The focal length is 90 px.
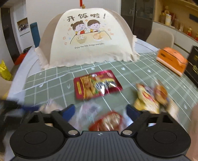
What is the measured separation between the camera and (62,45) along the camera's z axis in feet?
1.11

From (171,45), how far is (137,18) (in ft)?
2.78

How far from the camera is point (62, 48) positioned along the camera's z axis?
0.34 meters

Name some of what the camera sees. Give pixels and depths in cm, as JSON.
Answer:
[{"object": "red packet", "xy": [106, 122], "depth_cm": 17.6}]

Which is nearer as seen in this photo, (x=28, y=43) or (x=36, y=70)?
(x=36, y=70)

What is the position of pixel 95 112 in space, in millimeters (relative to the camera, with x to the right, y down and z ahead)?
(-9, 67, 210)

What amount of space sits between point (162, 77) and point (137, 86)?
6.28 inches

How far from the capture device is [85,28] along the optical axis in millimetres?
340

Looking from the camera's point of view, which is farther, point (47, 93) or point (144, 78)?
point (144, 78)

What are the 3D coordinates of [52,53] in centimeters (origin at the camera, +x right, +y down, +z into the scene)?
(-20.2, -12.7, 34.1)

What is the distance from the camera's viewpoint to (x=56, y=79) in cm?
29.3

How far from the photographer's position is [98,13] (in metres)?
0.34

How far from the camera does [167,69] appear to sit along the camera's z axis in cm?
33.6

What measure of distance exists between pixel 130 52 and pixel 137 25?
4.637 ft

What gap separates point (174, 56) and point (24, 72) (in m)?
0.71

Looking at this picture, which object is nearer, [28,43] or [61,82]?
[61,82]

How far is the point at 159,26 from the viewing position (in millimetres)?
926

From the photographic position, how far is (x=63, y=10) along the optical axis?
1166mm
